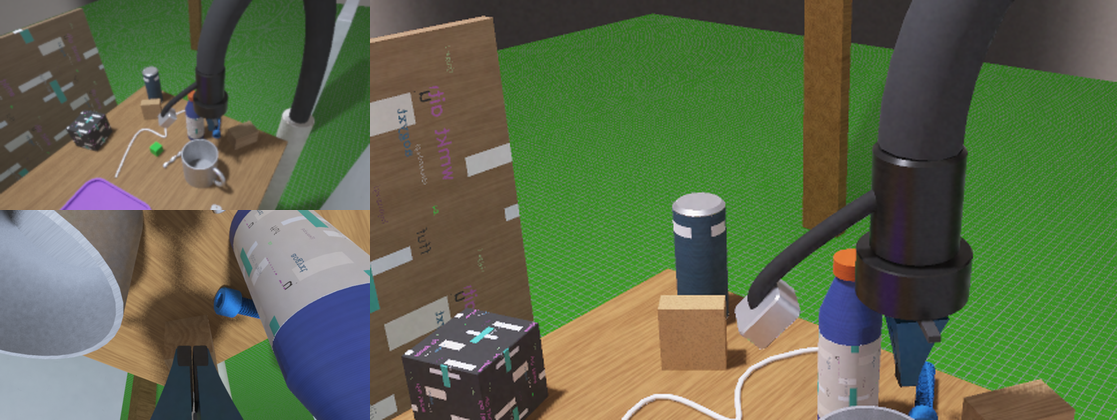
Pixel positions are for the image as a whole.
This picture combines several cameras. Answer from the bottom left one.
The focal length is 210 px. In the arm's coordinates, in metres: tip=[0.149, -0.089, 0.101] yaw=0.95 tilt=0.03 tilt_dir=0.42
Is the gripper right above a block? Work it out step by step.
Block: at (188, 336)
Where the gripper would land: (185, 267)
Error right in the image ≈ 0.002 m
Error up in the image ≈ -0.061 m
Image right, in the arm's axes = (cos(yaw), sin(yaw)) = (cos(0.95), sin(0.95)) = (0.582, 0.813)
Image up, in the arm's axes = (-sin(yaw), cos(yaw)) = (-0.813, 0.582)
Move = error right × image right + error up × image up = 0.002 × (0.582, 0.813) + (-0.061) × (-0.813, 0.582) = (0.051, -0.034) m
Goal = tip + move = (0.149, -0.089) + (0.051, -0.034) = (0.200, -0.123) m
Distance to move = √(0.051² + (-0.034)²) = 0.061 m
Lined up (within 0.02 m)? 0.061 ≥ 0.02, so no
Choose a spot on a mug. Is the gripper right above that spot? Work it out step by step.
Mug: at (64, 279)
Where the gripper would land: (185, 267)
Error right in the image ≈ -0.087 m
Error up in the image ≈ 0.007 m (measured in the arm's xy plane; from this camera angle, the point appears below the landing spot)
Image right, in the arm's axes = (cos(yaw), sin(yaw)) = (cos(0.95), sin(0.95)) = (0.582, 0.813)
Image up, in the arm's axes = (-sin(yaw), cos(yaw)) = (-0.813, 0.582)
Move = error right × image right + error up × image up = -0.087 × (0.582, 0.813) + 0.007 × (-0.813, 0.582) = (-0.056, -0.067) m
Goal = tip + move = (0.149, -0.089) + (-0.056, -0.067) = (0.093, -0.156) m
Distance to move = √((-0.056)² + (-0.067)²) = 0.087 m
Lined up (within 0.02 m)? 0.087 ≥ 0.02, so no
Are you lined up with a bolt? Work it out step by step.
Bolt: at (234, 304)
Where the gripper would land: (185, 267)
Error right in the image ≈ 0.039 m
Error up in the image ≈ -0.022 m
Image right, in the arm's axes = (cos(yaw), sin(yaw)) = (cos(0.95), sin(0.95)) = (0.582, 0.813)
Image up, in the arm's axes = (-sin(yaw), cos(yaw)) = (-0.813, 0.582)
Move = error right × image right + error up × image up = 0.039 × (0.582, 0.813) + (-0.022) × (-0.813, 0.582) = (0.041, 0.019) m
Goal = tip + move = (0.149, -0.089) + (0.041, 0.019) = (0.190, -0.070) m
Distance to move = √(0.041² + 0.019²) = 0.045 m
Lined up (within 0.02 m)? 0.045 ≥ 0.02, so no
